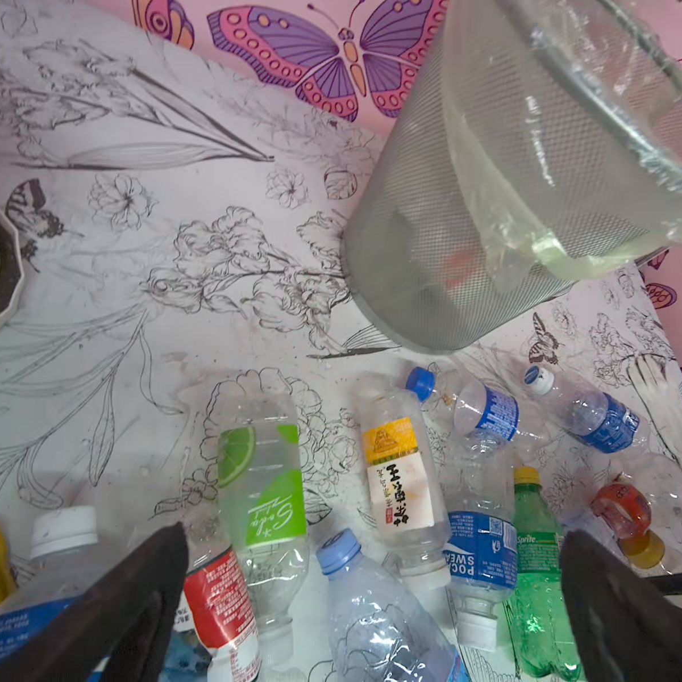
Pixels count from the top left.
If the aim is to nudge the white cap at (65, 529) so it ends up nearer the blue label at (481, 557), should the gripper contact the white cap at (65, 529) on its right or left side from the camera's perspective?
left
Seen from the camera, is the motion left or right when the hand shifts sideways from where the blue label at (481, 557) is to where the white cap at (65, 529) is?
left
